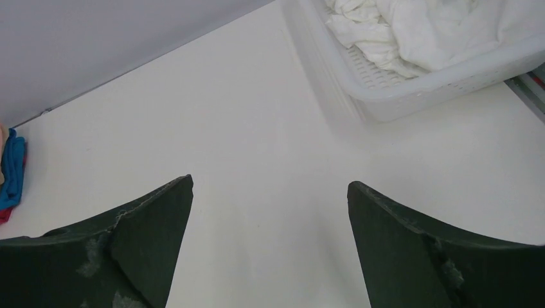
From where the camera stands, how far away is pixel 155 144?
1.559ft

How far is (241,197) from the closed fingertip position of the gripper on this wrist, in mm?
227

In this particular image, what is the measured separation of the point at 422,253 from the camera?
0.248 feet

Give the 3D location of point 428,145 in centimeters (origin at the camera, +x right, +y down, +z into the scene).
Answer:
(17.8, -1.0, 31.7)

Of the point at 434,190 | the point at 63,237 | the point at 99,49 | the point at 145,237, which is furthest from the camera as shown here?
the point at 99,49

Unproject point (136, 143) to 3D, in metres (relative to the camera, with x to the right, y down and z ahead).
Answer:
(-0.245, -0.021, 0.493)

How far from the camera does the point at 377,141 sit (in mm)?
341

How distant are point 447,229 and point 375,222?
0.029m

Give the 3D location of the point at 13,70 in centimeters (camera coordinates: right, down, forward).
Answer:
(-56.5, -18.4, 59.8)

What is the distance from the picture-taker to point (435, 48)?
0.362 metres

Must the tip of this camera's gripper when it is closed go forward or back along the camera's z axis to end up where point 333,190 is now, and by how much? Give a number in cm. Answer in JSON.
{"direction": "forward", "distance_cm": 18.2}

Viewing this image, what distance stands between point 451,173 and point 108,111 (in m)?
0.610

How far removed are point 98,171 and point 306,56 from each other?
41.6cm

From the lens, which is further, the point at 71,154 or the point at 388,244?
the point at 71,154

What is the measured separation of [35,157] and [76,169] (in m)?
0.156

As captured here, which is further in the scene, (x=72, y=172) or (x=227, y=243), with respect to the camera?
(x=72, y=172)

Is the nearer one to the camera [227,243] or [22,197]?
[227,243]

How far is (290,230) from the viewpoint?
12.89 inches

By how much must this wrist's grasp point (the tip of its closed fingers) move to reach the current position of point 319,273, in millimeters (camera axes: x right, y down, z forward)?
(51, 110, 146)

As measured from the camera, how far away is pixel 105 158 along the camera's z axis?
1.655 feet

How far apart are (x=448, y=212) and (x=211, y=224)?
0.904 feet

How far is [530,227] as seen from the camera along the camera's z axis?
253 mm

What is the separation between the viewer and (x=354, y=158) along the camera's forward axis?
0.341 m

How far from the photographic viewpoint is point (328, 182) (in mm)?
338

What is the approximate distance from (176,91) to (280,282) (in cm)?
38.8

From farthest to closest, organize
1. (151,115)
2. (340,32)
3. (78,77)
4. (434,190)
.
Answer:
1. (78,77)
2. (151,115)
3. (340,32)
4. (434,190)

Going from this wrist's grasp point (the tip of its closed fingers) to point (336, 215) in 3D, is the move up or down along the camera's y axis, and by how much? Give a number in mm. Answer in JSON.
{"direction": "down", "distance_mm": 53}
